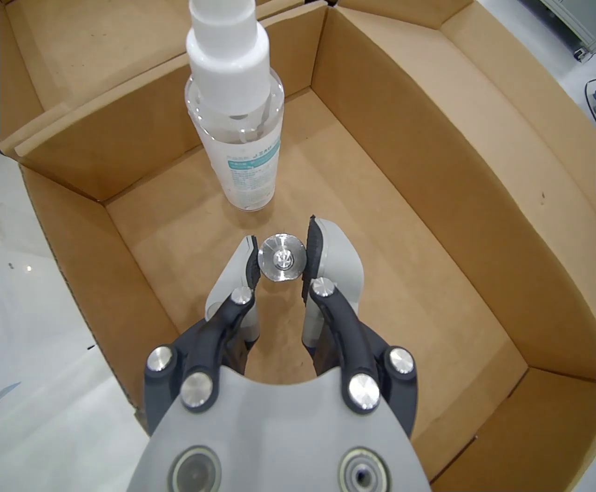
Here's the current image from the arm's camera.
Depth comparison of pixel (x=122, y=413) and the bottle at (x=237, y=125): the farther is pixel (x=122, y=413).
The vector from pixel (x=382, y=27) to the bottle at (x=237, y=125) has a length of 16.0 centimeters.
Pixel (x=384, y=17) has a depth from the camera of 17.0 centimeters.
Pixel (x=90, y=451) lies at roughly 13.2 centimeters from the camera.
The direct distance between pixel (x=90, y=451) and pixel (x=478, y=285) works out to 31.1 centimeters.
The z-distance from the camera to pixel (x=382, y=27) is 15.4 centimeters.
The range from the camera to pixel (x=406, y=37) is 16.8 centimeters.
